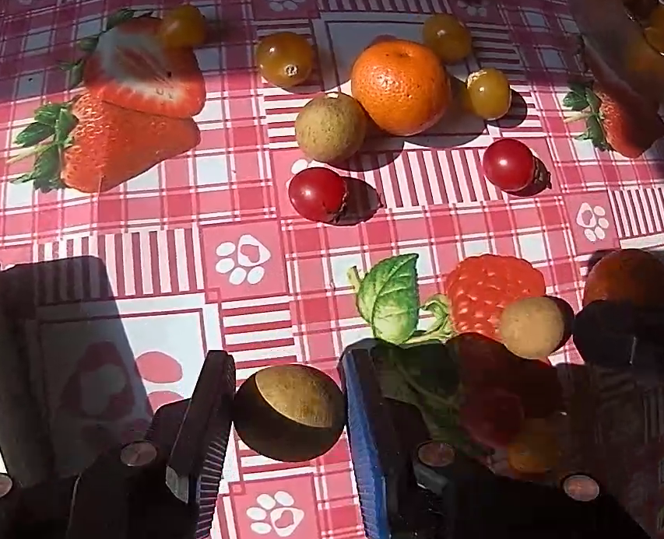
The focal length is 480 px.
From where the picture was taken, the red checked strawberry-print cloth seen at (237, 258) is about 17cm away.
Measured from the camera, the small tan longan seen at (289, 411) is 11cm away.
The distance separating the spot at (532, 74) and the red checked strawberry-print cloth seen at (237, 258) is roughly 17cm.
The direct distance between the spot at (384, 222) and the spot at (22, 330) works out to 15cm.
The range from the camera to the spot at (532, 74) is 21cm.
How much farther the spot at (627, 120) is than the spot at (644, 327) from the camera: 11cm.
